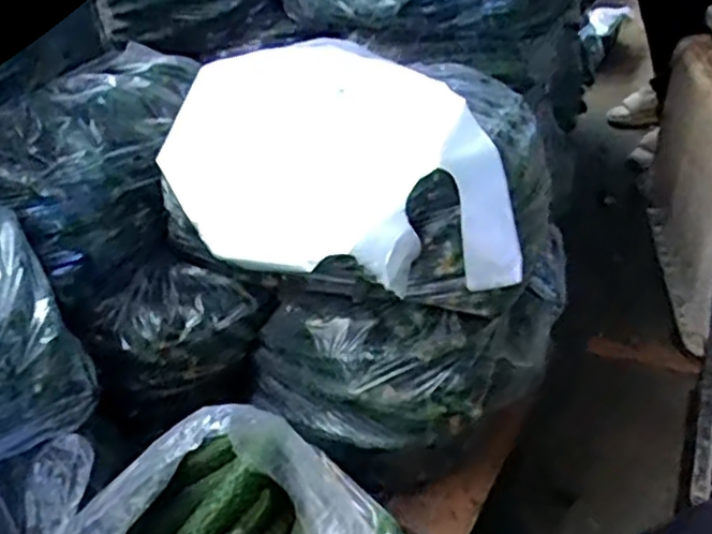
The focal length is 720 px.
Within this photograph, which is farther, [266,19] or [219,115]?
[266,19]

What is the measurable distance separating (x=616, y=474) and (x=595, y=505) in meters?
0.078

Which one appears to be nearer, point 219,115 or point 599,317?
point 219,115

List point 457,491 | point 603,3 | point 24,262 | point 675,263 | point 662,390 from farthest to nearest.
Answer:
point 603,3
point 675,263
point 662,390
point 457,491
point 24,262

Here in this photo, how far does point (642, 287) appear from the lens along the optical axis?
4.664 feet

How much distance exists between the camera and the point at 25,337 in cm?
73.1

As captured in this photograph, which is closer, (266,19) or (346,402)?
(346,402)

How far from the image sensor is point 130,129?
98.9 cm

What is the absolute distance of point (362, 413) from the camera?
0.852 m

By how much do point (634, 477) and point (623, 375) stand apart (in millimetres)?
197

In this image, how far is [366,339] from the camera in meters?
0.850

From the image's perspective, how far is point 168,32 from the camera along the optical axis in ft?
4.521

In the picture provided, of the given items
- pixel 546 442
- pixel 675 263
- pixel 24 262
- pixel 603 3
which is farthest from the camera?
pixel 603 3

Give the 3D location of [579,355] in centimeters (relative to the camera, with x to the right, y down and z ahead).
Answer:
(40.5, 16.0, 130.4)

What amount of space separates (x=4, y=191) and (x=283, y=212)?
361 millimetres

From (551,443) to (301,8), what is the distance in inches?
33.23

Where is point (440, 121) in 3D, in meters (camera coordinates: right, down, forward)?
(0.097, -0.168, 0.830)

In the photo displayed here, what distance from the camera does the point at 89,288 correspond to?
96.7 centimetres

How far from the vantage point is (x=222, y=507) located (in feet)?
2.455

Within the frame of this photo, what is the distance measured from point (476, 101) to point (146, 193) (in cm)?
46.2

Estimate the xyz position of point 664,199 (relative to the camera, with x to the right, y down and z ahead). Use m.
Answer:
(0.668, -0.145, 1.560)

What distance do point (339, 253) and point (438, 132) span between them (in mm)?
179

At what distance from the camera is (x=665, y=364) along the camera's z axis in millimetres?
1285
